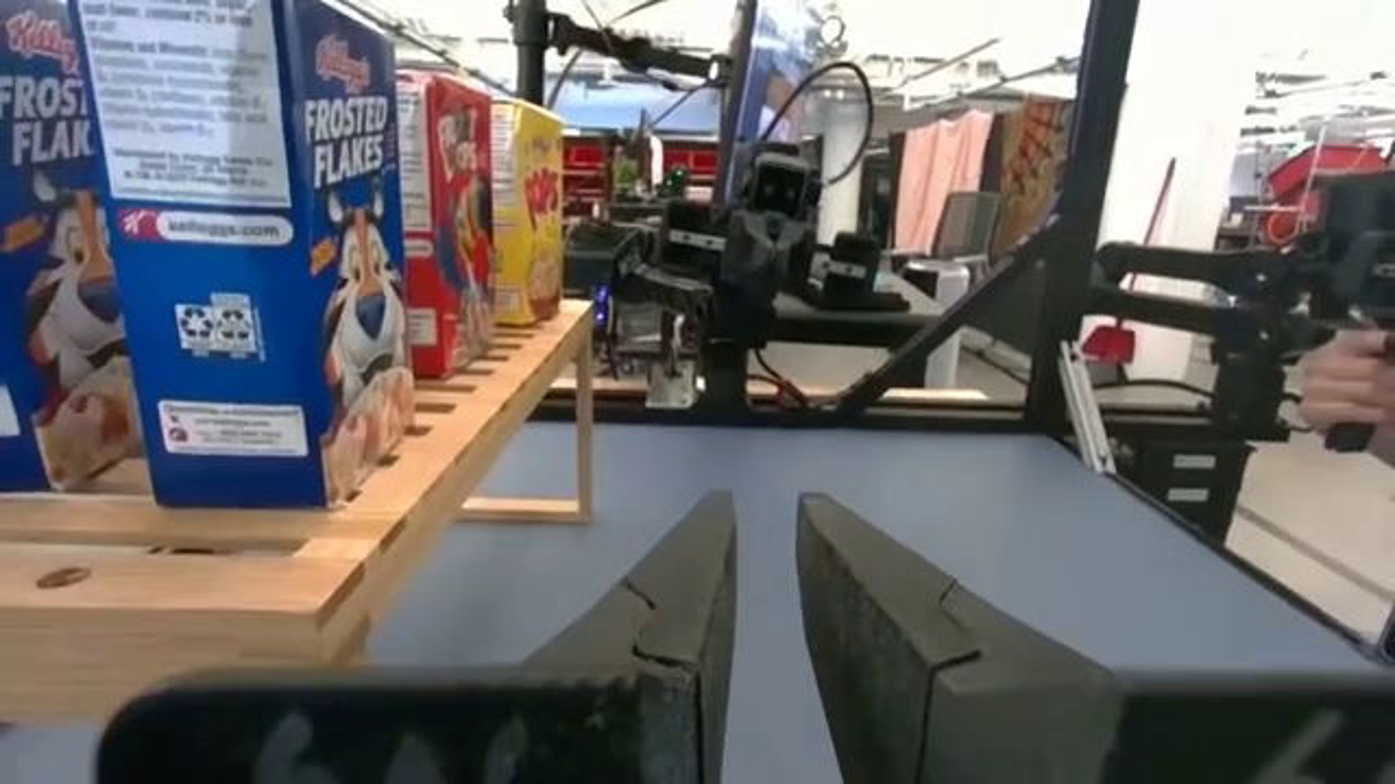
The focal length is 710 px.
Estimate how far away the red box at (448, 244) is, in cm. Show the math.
Real size ≈ 11.7 cm
Edges: (444, 76), (452, 374)
Size in pixels = √((452 − 444)² + (374 − 76)²) = 298 px
Distance = focal length × real size / size in pixels = 710 × 11.7 / 298 = 27.9 cm
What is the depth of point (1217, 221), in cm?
357.2
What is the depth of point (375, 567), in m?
0.159
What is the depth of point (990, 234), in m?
4.719
